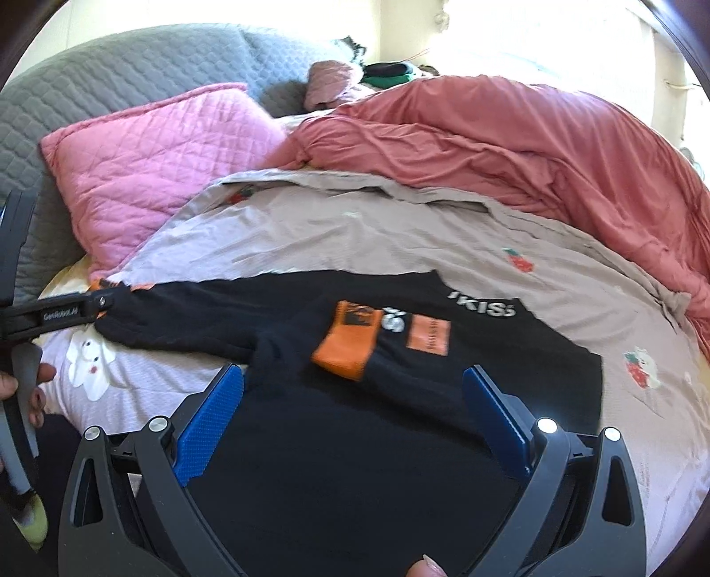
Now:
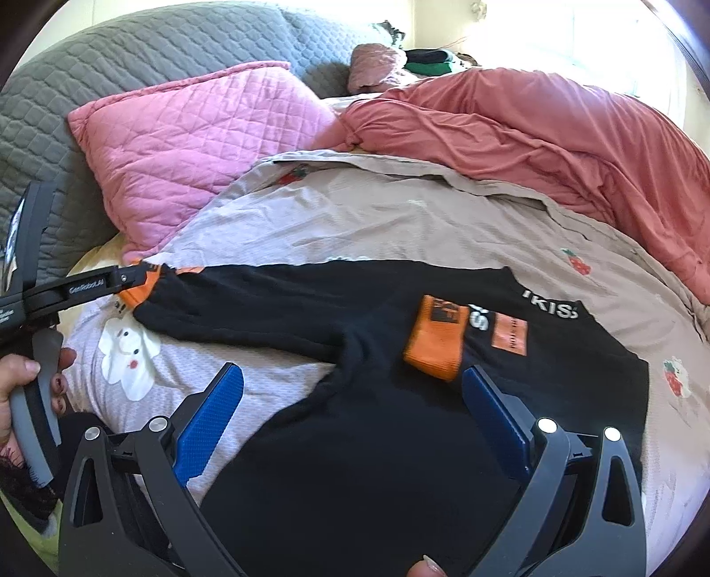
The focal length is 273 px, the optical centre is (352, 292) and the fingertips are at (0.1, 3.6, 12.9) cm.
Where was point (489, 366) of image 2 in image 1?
[401, 367]
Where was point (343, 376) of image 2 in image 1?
[254, 376]
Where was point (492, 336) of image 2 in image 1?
[407, 337]
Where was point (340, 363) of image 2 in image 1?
[252, 364]
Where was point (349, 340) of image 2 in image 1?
[261, 344]
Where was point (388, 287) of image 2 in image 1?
[309, 295]
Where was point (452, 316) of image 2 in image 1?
[365, 319]
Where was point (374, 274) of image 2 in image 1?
[297, 284]
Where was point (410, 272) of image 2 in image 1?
[331, 281]
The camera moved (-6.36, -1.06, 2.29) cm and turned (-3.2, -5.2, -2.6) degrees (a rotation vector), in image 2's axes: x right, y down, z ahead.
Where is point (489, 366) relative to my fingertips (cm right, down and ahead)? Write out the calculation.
In image 1: (401, 367)
Lens distortion: too large to triangulate
Depth ≈ 23.2 cm
Right of the camera ≈ 13.2 cm
Down from the camera ≈ 7.2 cm
From the fingertips = (right, down, depth) - fingertips = (13.2, 7.2, 23.2) - (0.1, 3.6, 12.9) = (13.1, 3.6, 10.3) cm
Between the fingers? no
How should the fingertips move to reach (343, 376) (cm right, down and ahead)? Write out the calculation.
In image 1: (254, 376)
Lens distortion: too large to triangulate
Depth ≈ 21.9 cm
Right of the camera ≈ -0.7 cm
Down from the camera ≈ 7.0 cm
From the fingertips = (right, down, depth) - fingertips = (-0.7, 7.0, 21.9) - (0.1, 3.6, 12.9) = (-0.8, 3.4, 9.0) cm
Between the fingers? no
